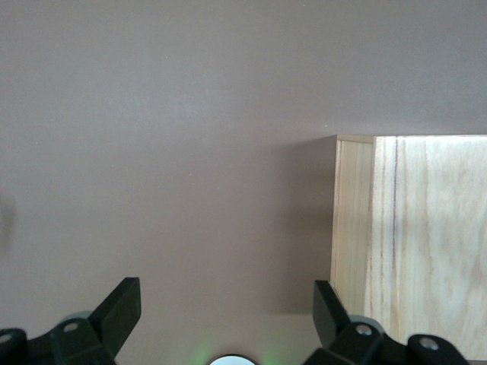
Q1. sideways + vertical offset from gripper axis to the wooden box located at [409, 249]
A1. You'd move 24.7 centimeters right and 5.2 centimeters down.

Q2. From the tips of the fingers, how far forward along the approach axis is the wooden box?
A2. It's 25.6 centimeters.

